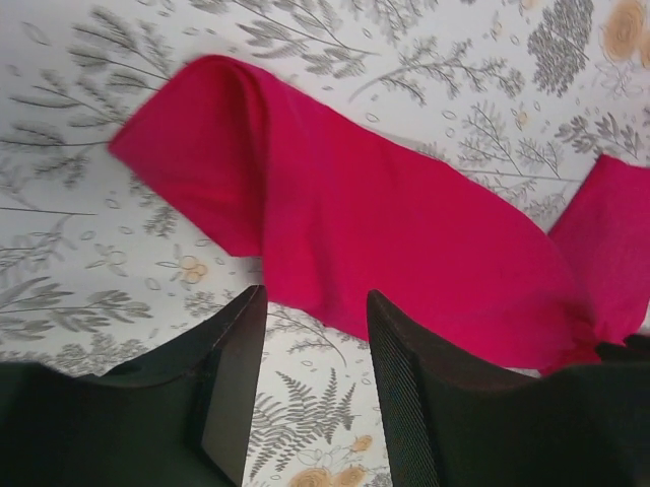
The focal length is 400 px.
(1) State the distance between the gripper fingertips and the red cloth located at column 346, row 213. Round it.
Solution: ~9 cm
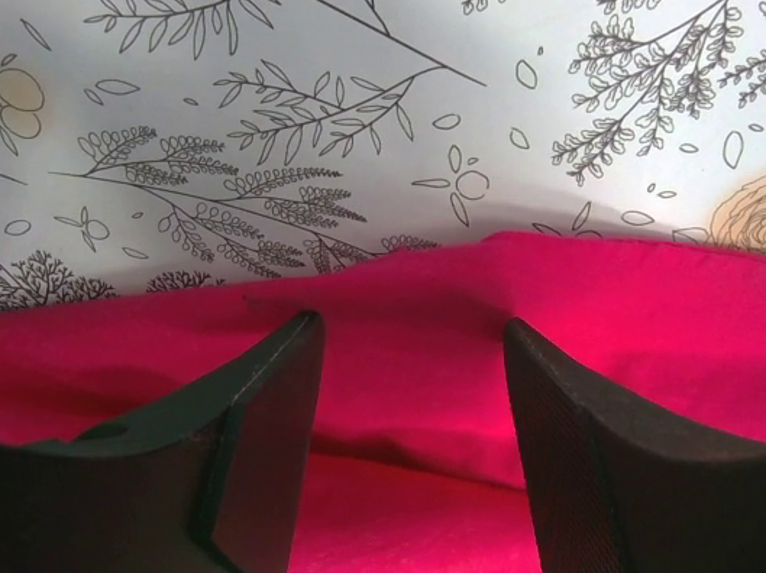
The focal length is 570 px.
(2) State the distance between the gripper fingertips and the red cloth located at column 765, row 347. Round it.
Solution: ~11 cm
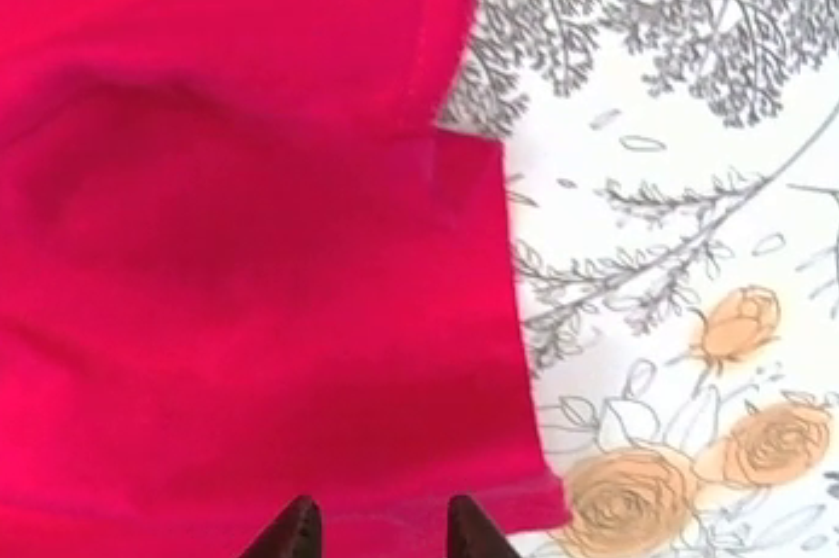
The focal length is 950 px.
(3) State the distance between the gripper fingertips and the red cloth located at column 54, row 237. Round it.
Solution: ~9 cm
